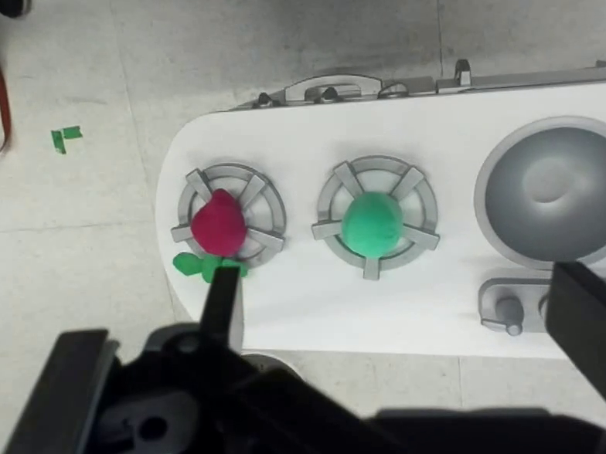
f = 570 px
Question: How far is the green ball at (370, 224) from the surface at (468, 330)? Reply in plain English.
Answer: About 204 millimetres, straight-line.

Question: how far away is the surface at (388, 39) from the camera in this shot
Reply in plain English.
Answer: 1039 millimetres or so.

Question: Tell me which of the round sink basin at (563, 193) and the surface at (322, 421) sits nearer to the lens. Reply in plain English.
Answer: Pretty sure it's the surface at (322, 421).

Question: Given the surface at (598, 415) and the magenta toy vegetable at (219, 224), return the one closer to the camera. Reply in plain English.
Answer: The magenta toy vegetable at (219, 224) is closer.

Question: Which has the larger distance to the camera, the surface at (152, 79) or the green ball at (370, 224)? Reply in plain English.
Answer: The farther one is the surface at (152, 79).

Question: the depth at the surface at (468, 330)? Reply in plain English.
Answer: Estimated at 677 millimetres.

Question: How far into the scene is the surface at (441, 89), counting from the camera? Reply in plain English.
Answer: It's about 635 millimetres away.

